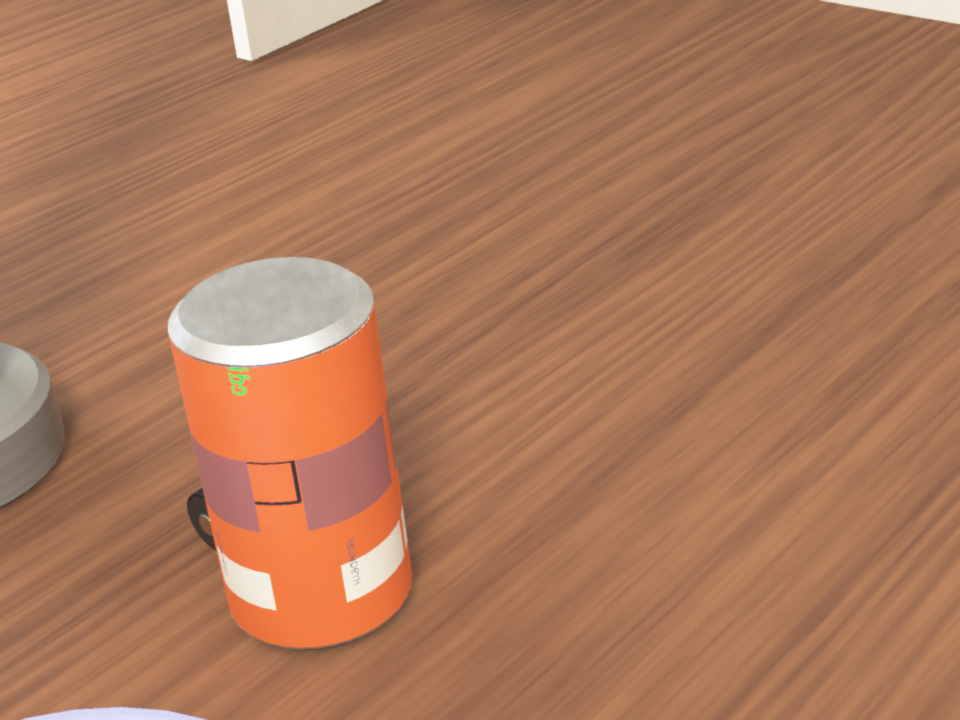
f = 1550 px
Question: What distance separates the spot at [596, 554] from the camera?
Answer: 22.1in

Question: Is the can at [294, 449] more remote from the camera than the spot at [540, 373]? True or false?
Answer: false

Question: What's the depth to the spot at [293, 353]?
Answer: 18.4in

Question: how far away is the spot at [208, 6] from the camera in this shot
Answer: 45.4in

Question: how much further back is the spot at [414, 524] compared to the spot at [302, 503]
Answer: 3.7in

